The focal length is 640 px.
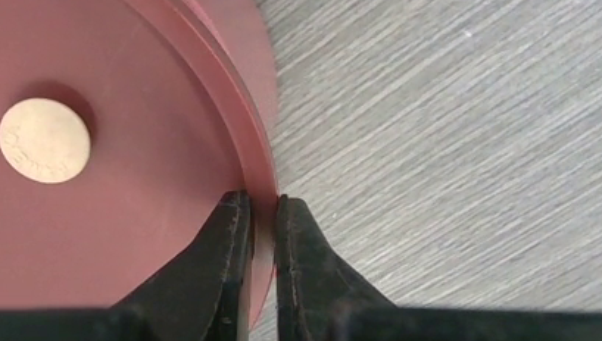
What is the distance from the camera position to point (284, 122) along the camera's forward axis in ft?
0.750

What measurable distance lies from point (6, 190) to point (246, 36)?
0.264 ft

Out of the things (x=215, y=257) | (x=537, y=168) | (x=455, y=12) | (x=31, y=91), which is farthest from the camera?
(x=537, y=168)

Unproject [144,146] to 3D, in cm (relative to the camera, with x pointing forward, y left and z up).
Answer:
(14.6, 3.6, 0.6)

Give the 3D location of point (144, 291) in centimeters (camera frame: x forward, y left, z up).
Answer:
(8.8, 2.2, -1.7)

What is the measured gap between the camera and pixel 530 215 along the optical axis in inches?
9.48

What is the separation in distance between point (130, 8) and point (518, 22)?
135 millimetres

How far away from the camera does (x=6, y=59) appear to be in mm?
137

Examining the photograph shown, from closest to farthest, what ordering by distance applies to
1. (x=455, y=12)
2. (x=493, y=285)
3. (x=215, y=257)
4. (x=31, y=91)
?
(x=215, y=257), (x=31, y=91), (x=455, y=12), (x=493, y=285)

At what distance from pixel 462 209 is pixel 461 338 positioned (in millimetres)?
213

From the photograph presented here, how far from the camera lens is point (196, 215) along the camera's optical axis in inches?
6.07

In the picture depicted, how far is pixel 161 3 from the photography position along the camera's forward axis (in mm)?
119

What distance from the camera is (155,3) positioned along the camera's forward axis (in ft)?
0.392

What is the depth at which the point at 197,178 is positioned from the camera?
149 mm

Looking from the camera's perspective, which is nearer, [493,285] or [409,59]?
[409,59]

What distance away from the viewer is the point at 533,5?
0.680 feet

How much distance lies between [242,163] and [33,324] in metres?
0.104

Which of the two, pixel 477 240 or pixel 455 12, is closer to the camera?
pixel 455 12

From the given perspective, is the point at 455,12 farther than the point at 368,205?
No

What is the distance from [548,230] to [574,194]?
0.055ft

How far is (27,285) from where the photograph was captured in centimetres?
16.4

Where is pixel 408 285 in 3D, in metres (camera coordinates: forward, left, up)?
(0.257, -0.042, -0.045)

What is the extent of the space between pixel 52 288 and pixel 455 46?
14.6 centimetres
